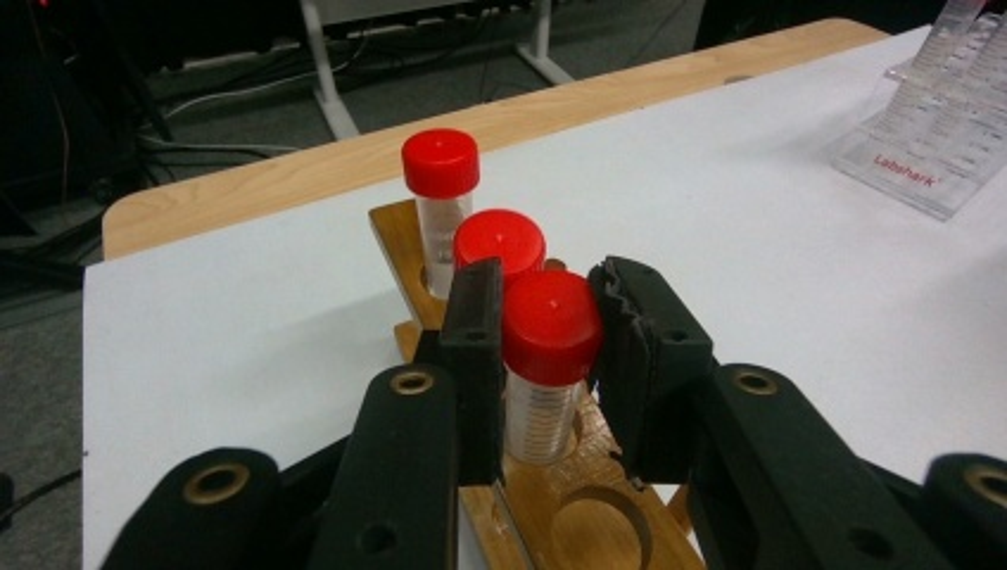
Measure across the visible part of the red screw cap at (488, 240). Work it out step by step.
Real span ≈ 1.8 cm
Edges: (458, 227), (543, 265)
Span in the image = sqrt((543 - 458)^2 + (265 - 227)^2) = 93 px
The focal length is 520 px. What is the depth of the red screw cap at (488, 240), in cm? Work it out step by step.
Distance from the camera = focal length * real span / span in the image = 520 * 1.8 / 93 = 10.1 cm
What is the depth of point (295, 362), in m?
0.251
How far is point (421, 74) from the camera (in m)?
1.811
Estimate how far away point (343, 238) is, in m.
0.312
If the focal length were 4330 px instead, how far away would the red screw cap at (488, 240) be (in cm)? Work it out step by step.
Distance from the camera = focal length * real span / span in the image = 4330 * 1.8 / 93 = 83.8 cm
